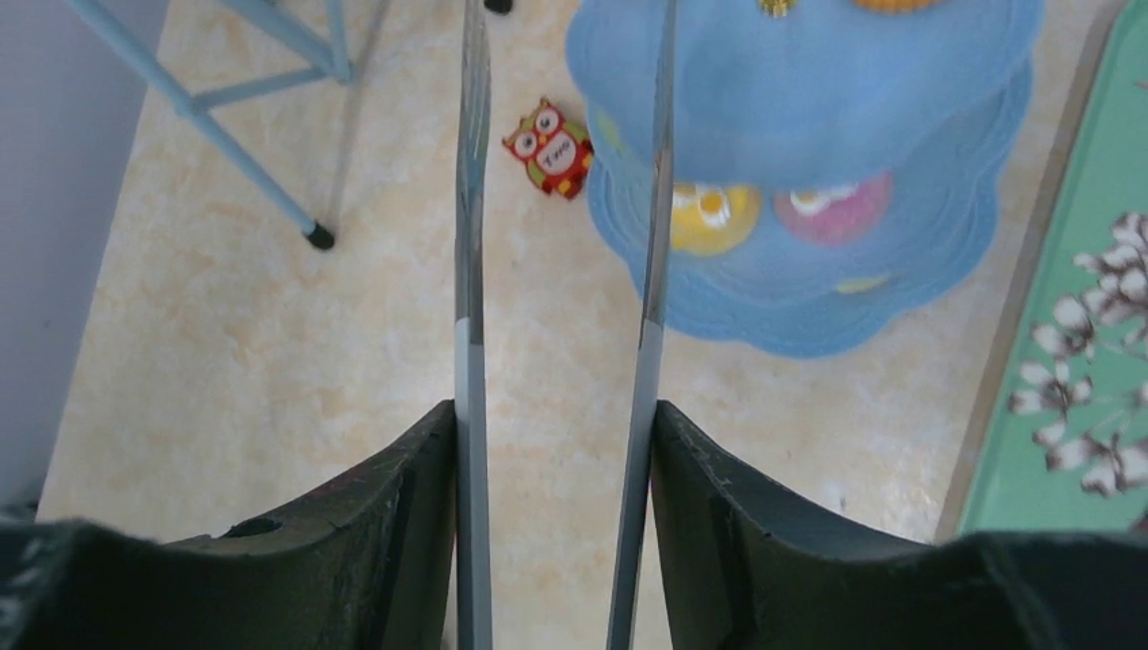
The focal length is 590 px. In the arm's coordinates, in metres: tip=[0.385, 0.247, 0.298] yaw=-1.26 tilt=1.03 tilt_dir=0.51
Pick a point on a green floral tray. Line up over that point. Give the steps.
Green floral tray: pixel (1062, 467)
Spot straight below the gripper: (687, 406)
Gap right in the picture ~ 0.217 m
Gap up in the picture ~ -0.035 m
Picture right, in the arm's axes = (cos(yaw), sin(yaw)) = (cos(-1.26), sin(-1.26)) = (0.306, -0.952)
Picture up, in the arm's axes = (-sin(yaw), cos(yaw)) = (0.952, 0.306)
Move = gap right * picture right + gap up * picture up = 0.217 * (0.306, -0.952) + (-0.035) * (0.952, 0.306) = (0.033, -0.217) m
Target = tip + move = (0.385, 0.247) + (0.033, -0.217) = (0.418, 0.030) m
Length of the move = sqrt(0.033**2 + (-0.217)**2) = 0.219 m
Lined up before moving (within 0.02 m)? 0.219 >= 0.02, so no
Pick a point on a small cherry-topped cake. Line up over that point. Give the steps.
Small cherry-topped cake: pixel (830, 215)
Spot straight below the gripper: (687, 406)
Gap right in the picture ~ 0.083 m
Gap up in the picture ~ 0.089 m
Picture right, in the arm's axes = (cos(yaw), sin(yaw)) = (cos(-1.26), sin(-1.26)) = (0.306, -0.952)
Picture up, in the arm's axes = (-sin(yaw), cos(yaw)) = (0.952, 0.306)
Move = gap right * picture right + gap up * picture up = 0.083 * (0.306, -0.952) + 0.089 * (0.952, 0.306) = (0.110, -0.052) m
Target = tip + move = (0.385, 0.247) + (0.110, -0.052) = (0.495, 0.195) m
Length of the move = sqrt(0.110**2 + (-0.052)**2) = 0.122 m
Lined up before moving (within 0.02 m)? 0.122 >= 0.02, so no
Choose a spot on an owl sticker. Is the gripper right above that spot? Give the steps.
Owl sticker: pixel (547, 142)
Spot straight below the gripper: (687, 406)
Gap right in the picture ~ -0.096 m
Gap up in the picture ~ 0.194 m
Picture right, in the arm's axes = (cos(yaw), sin(yaw)) = (cos(-1.26), sin(-1.26)) = (0.306, -0.952)
Picture up, in the arm's axes = (-sin(yaw), cos(yaw)) = (0.952, 0.306)
Move = gap right * picture right + gap up * picture up = -0.096 * (0.306, -0.952) + 0.194 * (0.952, 0.306) = (0.155, 0.151) m
Target = tip + move = (0.385, 0.247) + (0.155, 0.151) = (0.540, 0.398) m
Length of the move = sqrt(0.155**2 + 0.151**2) = 0.216 m
Lined up (within 0.02 m)? 0.216 >= 0.02, so no
